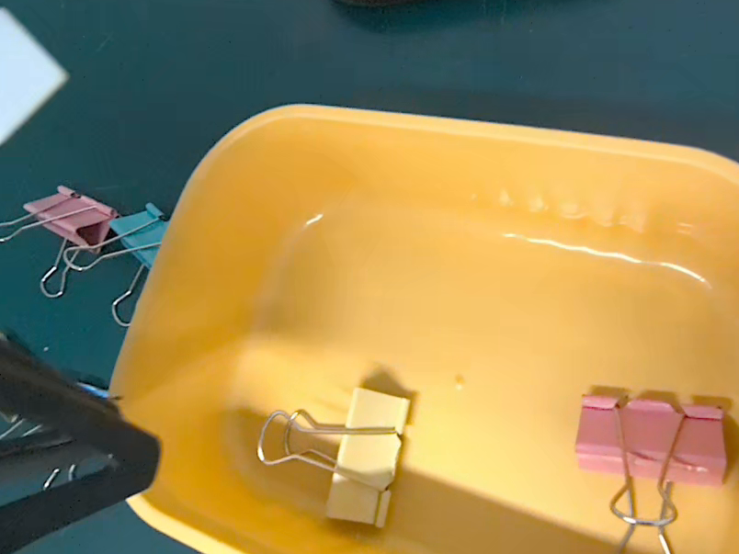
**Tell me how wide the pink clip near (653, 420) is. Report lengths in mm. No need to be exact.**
29 millimeters.

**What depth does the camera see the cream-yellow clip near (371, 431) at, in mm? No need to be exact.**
270 millimeters.

